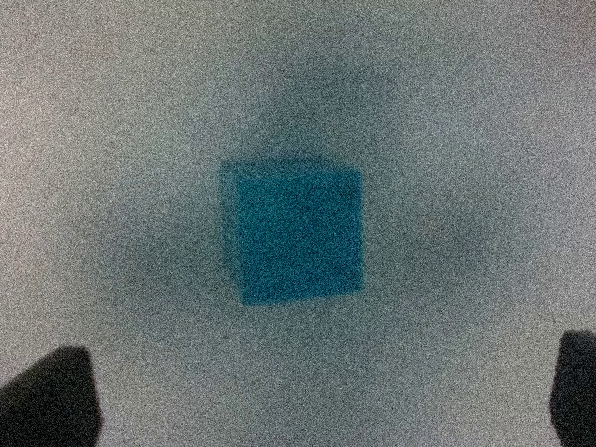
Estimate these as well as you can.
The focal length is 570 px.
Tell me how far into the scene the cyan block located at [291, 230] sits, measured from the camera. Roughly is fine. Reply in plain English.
From the look of it, the cyan block located at [291, 230] is 170 millimeters from the camera.
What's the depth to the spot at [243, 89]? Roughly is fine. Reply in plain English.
The camera is separated from the spot at [243, 89] by 205 millimeters.
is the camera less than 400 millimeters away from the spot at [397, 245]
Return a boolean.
True
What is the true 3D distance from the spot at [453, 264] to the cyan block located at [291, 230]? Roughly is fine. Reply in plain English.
The direct distance between the spot at [453, 264] and the cyan block located at [291, 230] works out to 102 millimeters.
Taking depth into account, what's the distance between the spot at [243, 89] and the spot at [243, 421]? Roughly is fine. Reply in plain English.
The spot at [243, 421] lies at a distance from the spot at [243, 89] of about 129 millimeters.
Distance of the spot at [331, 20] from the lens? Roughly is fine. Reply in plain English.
The distance from the camera to the spot at [331, 20] is 211 millimeters.
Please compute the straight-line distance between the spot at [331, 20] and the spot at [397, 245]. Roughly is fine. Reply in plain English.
The direct distance between the spot at [331, 20] and the spot at [397, 245] works out to 92 millimeters.
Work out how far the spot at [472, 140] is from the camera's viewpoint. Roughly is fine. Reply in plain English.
Measured from the camera, the spot at [472, 140] is 237 millimeters away.
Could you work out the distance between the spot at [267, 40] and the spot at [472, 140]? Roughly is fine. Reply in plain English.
The direct distance between the spot at [267, 40] and the spot at [472, 140] works out to 94 millimeters.
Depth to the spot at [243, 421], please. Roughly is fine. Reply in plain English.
The photo places the spot at [243, 421] at a depth of 228 millimeters.
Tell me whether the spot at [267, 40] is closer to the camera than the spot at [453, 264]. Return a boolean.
True
